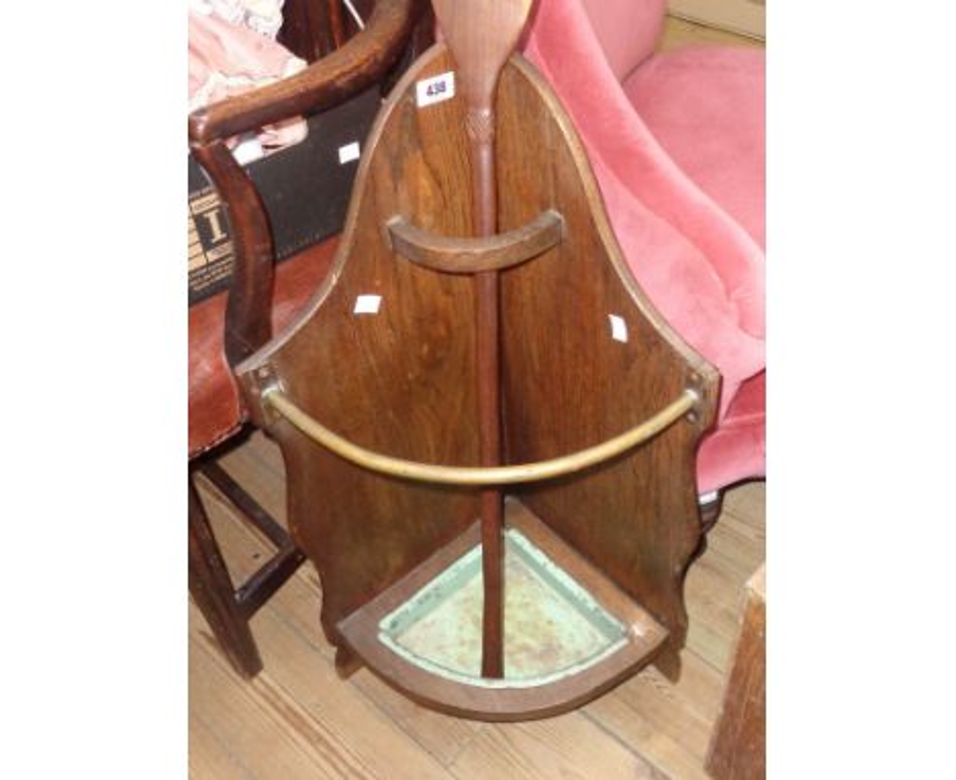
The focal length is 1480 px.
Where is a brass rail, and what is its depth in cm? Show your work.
Pixel: (470, 470)
Edges: (262, 397), (691, 409)
Size in the image = sqrt((691 - 262)^2 + (409 - 397)^2) = 429 px
True size ≈ 48.1 cm
Depth = focal length * true size / size in the image = 1480 * 48.1 / 429 = 165.9 cm
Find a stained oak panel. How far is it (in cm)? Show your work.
Pixel: (591, 364)
Edges: (517, 58), (671, 670)
Size in the image = sqrt((671 - 517)^2 + (670 - 58)^2) = 631 px
True size ≈ 78.8 cm
Depth = focal length * true size / size in the image = 1480 * 78.8 / 631 = 184.8 cm
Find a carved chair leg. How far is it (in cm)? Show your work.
Pixel: (219, 593)
Edges: (190, 472), (248, 676)
Size in the image = sqrt((248 - 190)^2 + (676 - 472)^2) = 212 px
True size ≈ 29.6 cm
Depth = focal length * true size / size in the image = 1480 * 29.6 / 212 = 206.6 cm
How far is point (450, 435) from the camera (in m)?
2.006
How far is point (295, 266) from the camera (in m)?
2.005
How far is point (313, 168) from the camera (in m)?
1.967
